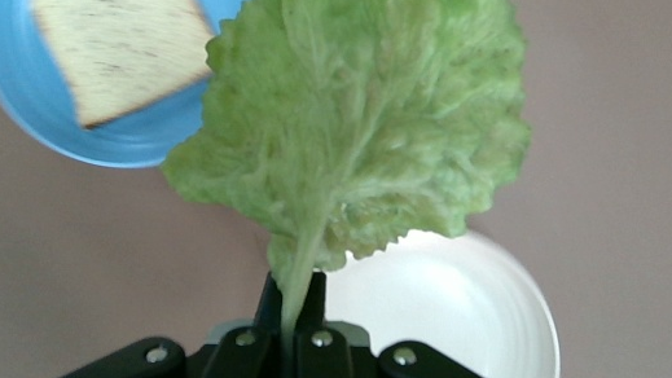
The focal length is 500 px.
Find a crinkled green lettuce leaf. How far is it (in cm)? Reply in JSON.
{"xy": [361, 102], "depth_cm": 14.3}
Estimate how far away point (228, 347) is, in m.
0.12
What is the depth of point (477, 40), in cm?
14.3
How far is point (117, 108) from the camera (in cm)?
33.1
